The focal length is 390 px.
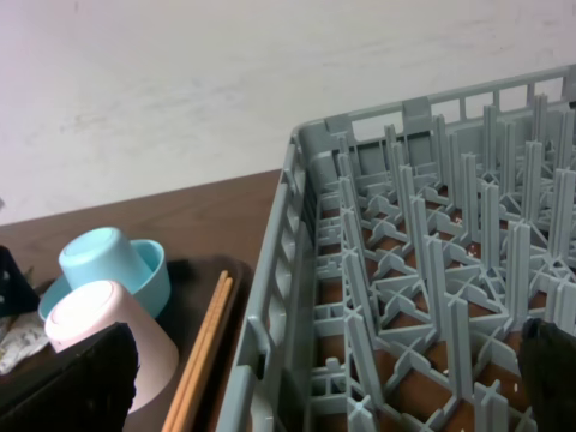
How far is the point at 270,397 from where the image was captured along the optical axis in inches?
7.77

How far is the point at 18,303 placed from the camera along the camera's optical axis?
374 millimetres

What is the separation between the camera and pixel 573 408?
72 mm

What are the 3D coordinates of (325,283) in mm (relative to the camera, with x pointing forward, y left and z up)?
(364, -36, -64)

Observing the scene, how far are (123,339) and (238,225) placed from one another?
419 mm

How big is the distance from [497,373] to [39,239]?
673mm

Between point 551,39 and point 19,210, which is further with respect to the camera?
point 19,210

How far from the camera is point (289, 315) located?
0.257m

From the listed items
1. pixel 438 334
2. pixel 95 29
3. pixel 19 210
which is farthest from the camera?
pixel 19 210

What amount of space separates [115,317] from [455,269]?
265mm

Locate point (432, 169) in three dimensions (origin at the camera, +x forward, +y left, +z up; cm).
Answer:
(46.0, -17.6, 5.6)

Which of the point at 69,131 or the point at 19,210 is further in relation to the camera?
the point at 19,210

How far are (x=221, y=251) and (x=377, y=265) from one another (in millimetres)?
196

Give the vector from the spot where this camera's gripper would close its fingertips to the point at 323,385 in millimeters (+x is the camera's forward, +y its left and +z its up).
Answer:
(169, -17, -81)

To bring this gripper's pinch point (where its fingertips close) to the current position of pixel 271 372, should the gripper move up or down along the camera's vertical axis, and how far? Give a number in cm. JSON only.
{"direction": "down", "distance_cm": 4.8}

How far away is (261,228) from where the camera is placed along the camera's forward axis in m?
0.490

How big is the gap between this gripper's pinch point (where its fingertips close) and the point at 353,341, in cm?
14.7

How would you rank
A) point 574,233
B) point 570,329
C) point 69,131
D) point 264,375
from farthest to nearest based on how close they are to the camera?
point 69,131 → point 574,233 → point 570,329 → point 264,375

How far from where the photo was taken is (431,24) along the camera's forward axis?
19.45 inches

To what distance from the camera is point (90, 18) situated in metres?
0.550

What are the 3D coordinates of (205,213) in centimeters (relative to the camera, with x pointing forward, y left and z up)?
(56.7, 11.6, 0.4)

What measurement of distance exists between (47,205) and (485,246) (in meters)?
0.715

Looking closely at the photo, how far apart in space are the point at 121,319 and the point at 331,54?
422mm

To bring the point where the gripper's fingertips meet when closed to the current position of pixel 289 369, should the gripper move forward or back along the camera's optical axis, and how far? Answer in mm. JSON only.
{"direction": "forward", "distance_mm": 135}

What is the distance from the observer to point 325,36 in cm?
51.9

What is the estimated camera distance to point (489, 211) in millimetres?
296

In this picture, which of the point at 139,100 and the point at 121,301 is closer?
the point at 121,301
